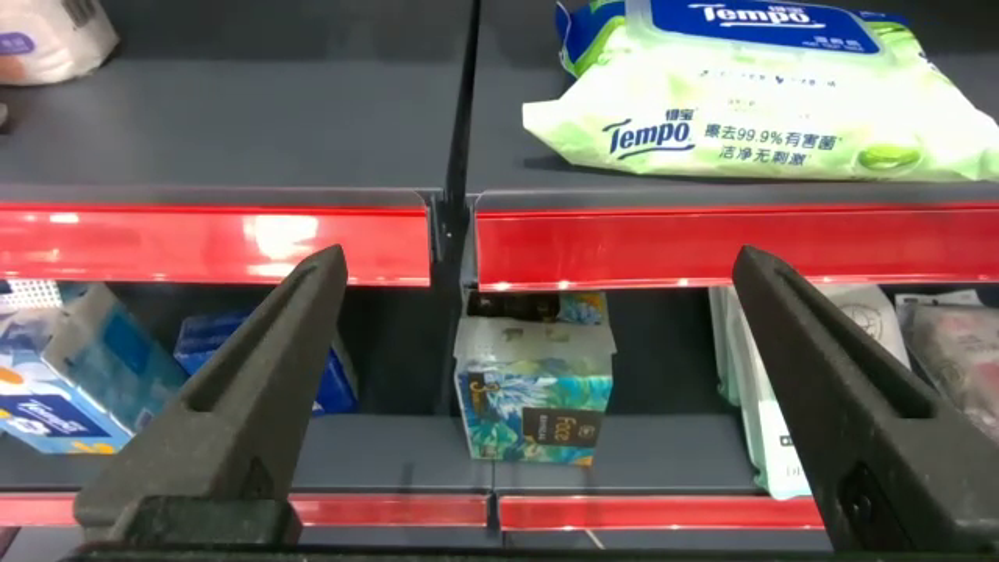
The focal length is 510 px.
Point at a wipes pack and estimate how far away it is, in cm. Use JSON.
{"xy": [734, 94], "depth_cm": 21.3}
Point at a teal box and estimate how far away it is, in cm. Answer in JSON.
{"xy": [531, 383], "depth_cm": 43.7}
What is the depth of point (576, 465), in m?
0.58
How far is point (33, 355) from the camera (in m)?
0.45
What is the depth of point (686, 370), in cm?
64.9
